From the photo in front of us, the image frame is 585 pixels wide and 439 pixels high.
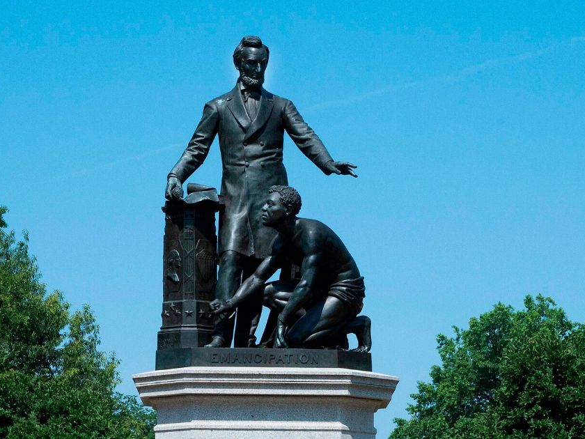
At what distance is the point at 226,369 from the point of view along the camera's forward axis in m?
10.3

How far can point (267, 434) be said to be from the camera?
10287 millimetres

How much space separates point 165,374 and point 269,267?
1485mm

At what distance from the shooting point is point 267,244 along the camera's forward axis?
11271 mm

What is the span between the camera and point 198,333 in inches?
428

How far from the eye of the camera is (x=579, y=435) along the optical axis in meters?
17.5

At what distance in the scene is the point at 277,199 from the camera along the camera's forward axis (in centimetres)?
1087

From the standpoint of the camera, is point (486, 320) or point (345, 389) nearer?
point (345, 389)

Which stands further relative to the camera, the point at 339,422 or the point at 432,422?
the point at 432,422

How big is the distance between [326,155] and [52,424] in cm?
682

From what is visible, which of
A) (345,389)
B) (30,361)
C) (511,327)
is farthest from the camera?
(511,327)

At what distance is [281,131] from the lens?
11891 mm

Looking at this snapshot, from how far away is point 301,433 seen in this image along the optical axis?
10.3 meters

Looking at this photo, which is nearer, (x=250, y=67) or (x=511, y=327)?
(x=250, y=67)

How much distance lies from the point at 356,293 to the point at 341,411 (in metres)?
1.25

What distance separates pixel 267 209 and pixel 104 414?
7552mm

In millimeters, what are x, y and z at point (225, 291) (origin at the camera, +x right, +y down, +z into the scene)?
(-627, 680, 11059)

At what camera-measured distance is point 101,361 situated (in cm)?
4133

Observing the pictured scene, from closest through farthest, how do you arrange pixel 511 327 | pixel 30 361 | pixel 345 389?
pixel 345 389 < pixel 30 361 < pixel 511 327

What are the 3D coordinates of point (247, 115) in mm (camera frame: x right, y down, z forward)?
(-450, -1043, 11751)

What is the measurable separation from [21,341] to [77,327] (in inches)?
205

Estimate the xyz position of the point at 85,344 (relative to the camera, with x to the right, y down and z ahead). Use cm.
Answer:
(-722, 435, 4073)

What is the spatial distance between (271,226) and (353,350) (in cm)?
138
